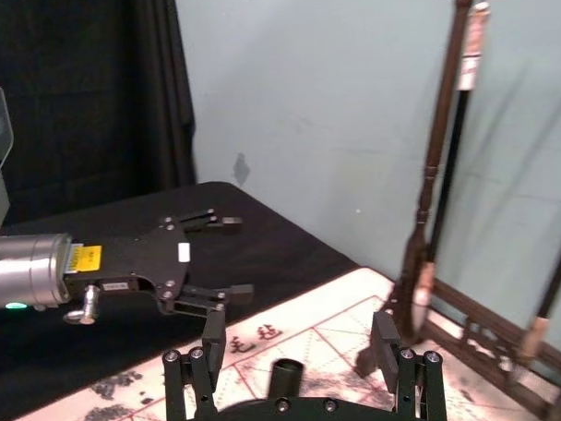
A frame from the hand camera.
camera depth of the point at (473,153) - 35.7 cm
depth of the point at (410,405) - 12.5 cm
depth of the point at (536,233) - 32.8 cm
